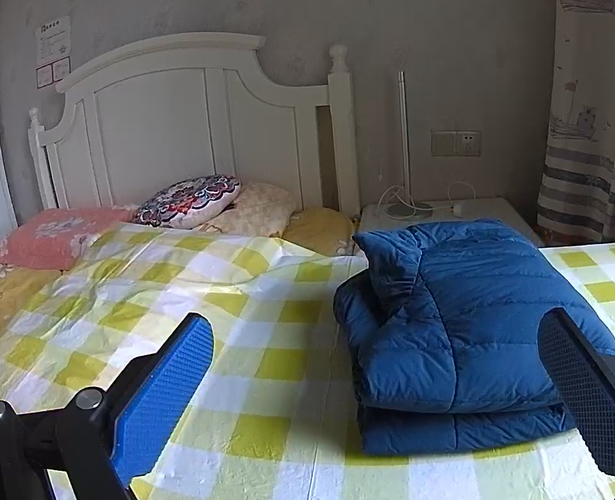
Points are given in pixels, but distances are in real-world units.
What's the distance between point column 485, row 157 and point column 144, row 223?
About 1.147 m
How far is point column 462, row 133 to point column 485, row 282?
About 1.027 m
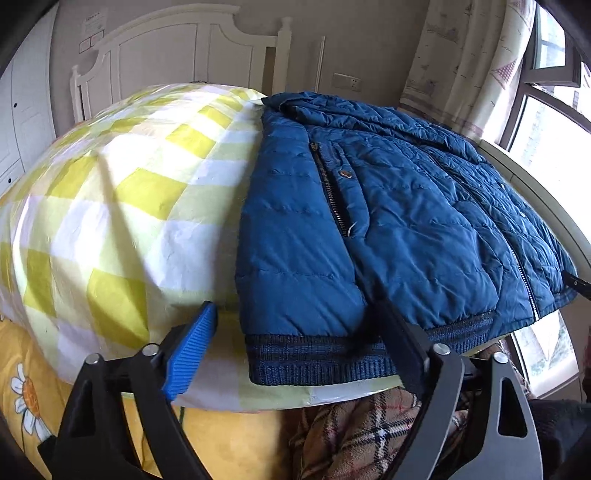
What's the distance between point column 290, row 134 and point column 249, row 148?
About 0.056 m
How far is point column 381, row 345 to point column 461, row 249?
About 0.098 m
